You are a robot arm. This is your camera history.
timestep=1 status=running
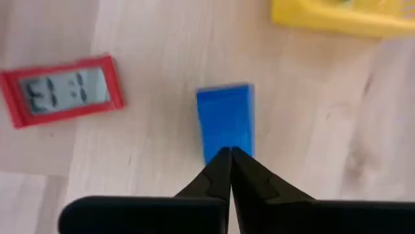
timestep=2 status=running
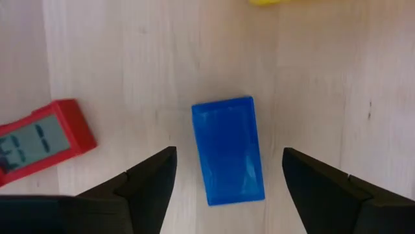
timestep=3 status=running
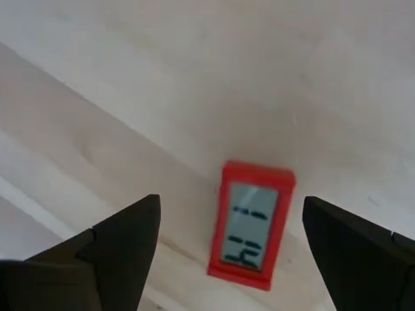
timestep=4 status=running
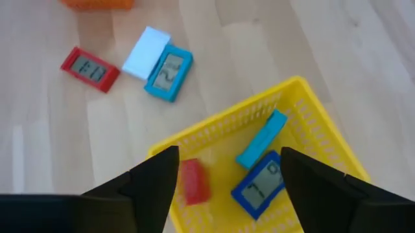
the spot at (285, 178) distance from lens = 3.9 in.
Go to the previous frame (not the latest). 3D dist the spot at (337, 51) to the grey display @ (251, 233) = 3.8 in.
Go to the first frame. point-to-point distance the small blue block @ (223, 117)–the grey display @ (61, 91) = 4.1 in.
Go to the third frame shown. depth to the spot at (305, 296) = 6.3 in.
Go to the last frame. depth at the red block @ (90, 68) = 10.0 in.
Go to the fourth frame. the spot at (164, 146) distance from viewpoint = 7.0 in.
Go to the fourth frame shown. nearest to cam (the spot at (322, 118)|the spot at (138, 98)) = The spot at (322, 118).
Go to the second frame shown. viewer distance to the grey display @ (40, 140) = 4.9 in.
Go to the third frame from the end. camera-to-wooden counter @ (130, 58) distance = 5.1 in.
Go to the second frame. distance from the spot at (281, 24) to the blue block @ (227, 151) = 3.2 in.
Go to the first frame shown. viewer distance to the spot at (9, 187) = 5.4 in.
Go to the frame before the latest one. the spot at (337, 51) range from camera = 4.9 in.
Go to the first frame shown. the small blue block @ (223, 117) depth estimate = 5.7 in.
